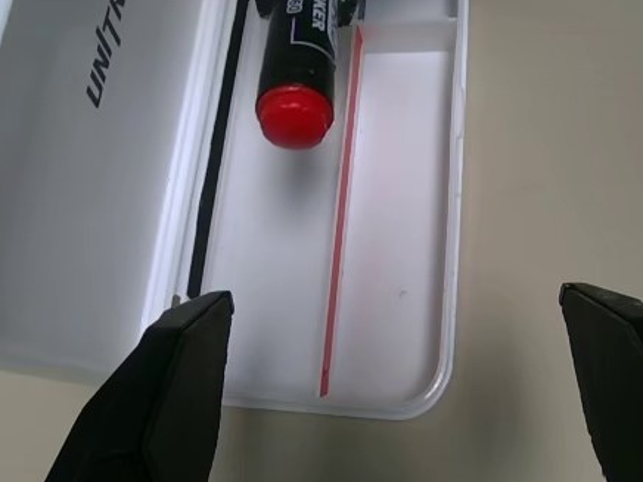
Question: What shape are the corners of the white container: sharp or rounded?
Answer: Rounded

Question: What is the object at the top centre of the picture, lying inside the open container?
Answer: A marker pen

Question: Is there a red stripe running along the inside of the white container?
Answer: Yes, a thin red stripe runs along the inside of it.

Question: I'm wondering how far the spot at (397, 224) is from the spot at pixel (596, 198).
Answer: about 2.7 inches

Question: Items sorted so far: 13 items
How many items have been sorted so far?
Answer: 13 items

